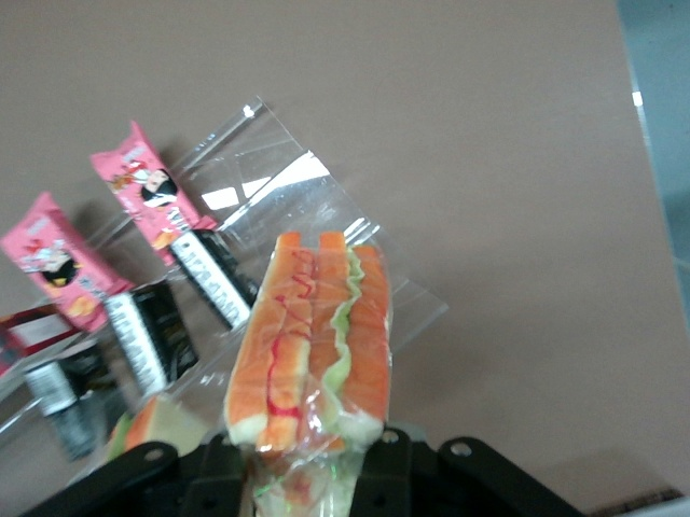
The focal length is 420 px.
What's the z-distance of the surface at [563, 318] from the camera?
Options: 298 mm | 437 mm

437 mm

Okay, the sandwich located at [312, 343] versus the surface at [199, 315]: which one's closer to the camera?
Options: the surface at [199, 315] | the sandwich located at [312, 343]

the sandwich located at [312, 343]

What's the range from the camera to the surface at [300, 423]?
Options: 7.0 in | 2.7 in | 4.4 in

4.4 in

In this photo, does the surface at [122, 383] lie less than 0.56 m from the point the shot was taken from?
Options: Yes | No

Yes

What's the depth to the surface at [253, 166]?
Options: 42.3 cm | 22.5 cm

42.3 cm

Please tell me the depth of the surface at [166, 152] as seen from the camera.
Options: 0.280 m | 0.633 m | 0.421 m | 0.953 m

0.421 m

